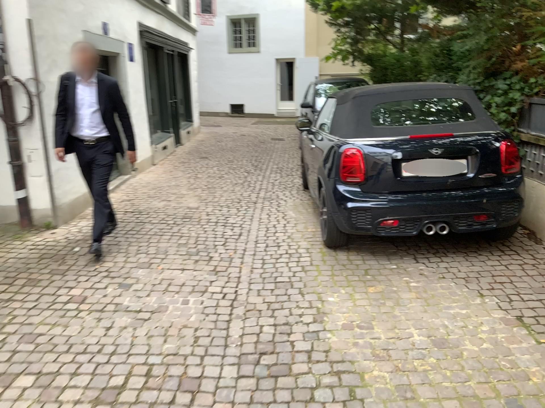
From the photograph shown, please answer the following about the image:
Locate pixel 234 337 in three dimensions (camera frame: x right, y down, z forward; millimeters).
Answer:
(-197, 782, 2645)

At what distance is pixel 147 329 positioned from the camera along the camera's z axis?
274 cm

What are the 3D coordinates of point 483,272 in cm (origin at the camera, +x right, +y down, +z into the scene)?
(159, 50, 333)

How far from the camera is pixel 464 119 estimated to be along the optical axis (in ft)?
12.1

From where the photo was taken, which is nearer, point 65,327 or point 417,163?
point 65,327

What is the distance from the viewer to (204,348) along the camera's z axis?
255 centimetres

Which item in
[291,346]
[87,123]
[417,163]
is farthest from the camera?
[87,123]

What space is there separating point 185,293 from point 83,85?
2014mm

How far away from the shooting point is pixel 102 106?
391cm

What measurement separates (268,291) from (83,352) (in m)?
1.25

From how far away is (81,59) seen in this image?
12.3 ft

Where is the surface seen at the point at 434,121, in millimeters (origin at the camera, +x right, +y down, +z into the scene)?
(1339, -670, 3643)

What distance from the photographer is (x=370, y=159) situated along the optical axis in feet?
11.7

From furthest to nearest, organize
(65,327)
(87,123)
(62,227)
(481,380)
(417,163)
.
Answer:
1. (62,227)
2. (87,123)
3. (417,163)
4. (65,327)
5. (481,380)

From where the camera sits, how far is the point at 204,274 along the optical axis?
3488 mm

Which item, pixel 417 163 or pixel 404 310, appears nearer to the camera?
pixel 404 310

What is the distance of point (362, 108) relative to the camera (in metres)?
3.78

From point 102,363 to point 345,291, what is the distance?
63.2 inches

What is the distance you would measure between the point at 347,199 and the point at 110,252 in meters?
2.04

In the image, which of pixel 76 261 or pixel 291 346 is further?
pixel 76 261

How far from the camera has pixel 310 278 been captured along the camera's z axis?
3.36 metres

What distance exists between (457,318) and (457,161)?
1.38 meters

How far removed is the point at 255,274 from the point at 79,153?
195cm
